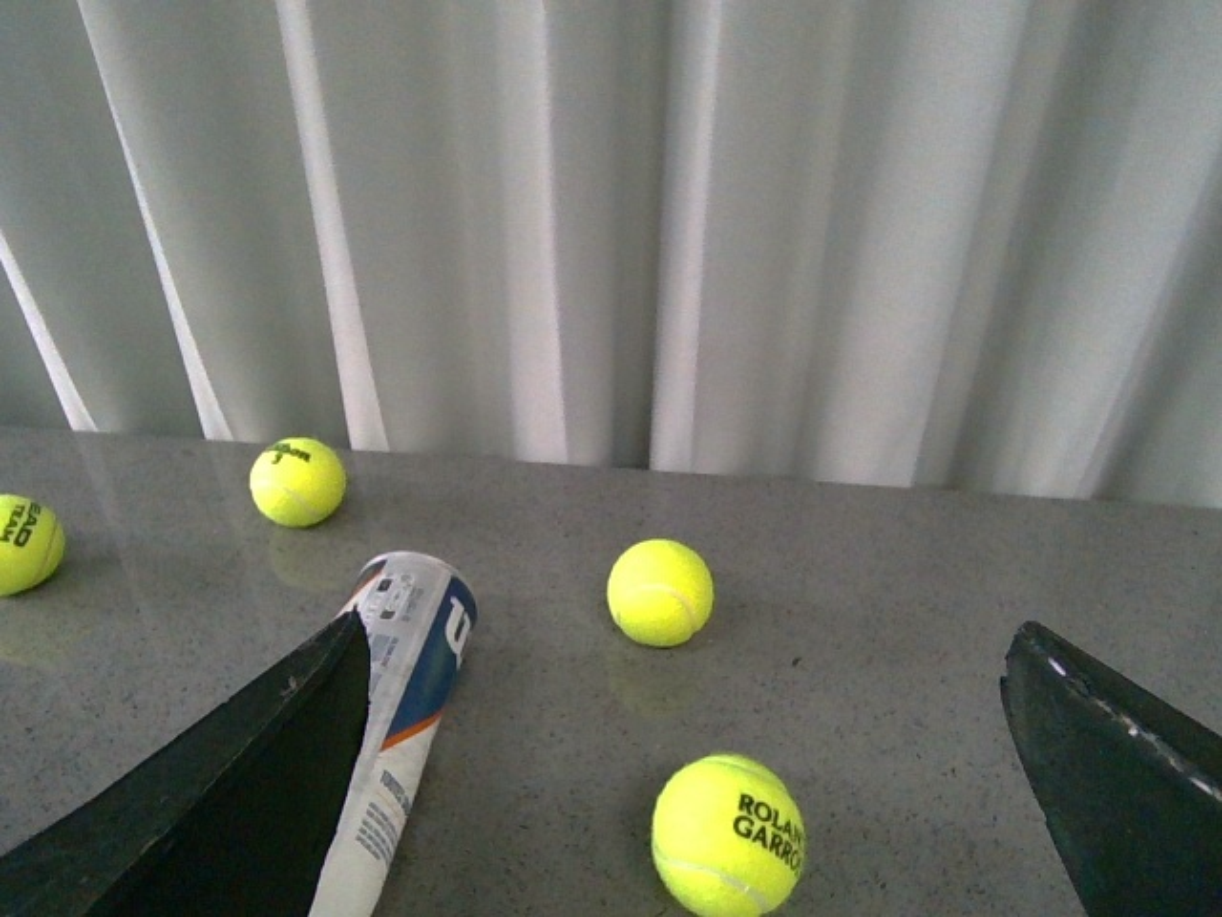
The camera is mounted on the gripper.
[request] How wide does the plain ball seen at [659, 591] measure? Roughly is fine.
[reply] Roughly 3 in.
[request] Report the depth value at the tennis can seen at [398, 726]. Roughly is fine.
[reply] 14 in from the camera.
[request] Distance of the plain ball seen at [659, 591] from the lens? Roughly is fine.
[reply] 18 in or so.
